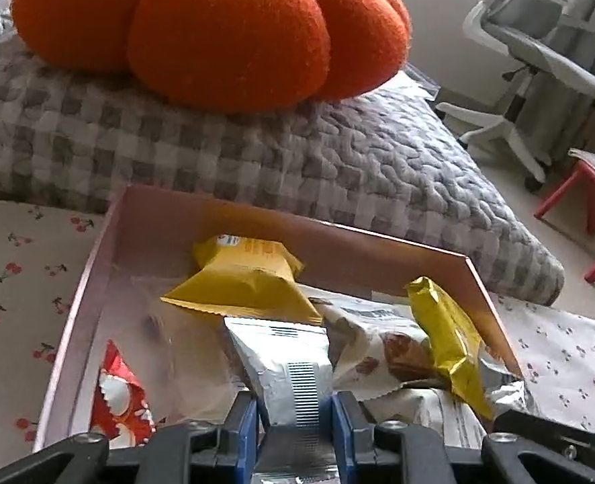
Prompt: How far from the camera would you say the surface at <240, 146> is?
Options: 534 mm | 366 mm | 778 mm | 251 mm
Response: 366 mm

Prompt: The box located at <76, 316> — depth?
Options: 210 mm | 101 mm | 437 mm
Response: 210 mm

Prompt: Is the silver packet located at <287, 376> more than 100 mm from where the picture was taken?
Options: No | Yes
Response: Yes

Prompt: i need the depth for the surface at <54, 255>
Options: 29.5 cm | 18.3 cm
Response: 29.5 cm

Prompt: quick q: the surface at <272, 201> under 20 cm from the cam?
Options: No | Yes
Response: No

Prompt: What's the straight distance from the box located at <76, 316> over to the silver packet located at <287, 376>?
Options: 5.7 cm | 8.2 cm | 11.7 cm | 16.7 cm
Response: 11.7 cm

